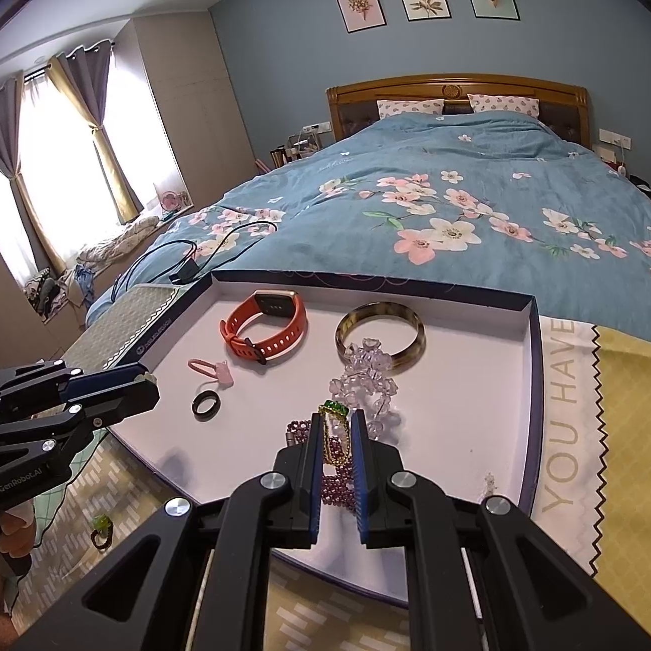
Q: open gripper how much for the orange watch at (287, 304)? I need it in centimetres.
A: Roughly 6.6 centimetres.
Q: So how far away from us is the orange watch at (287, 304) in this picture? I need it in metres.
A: The depth is 0.242 metres.
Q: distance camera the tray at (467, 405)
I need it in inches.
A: Approximately 6.5 inches.
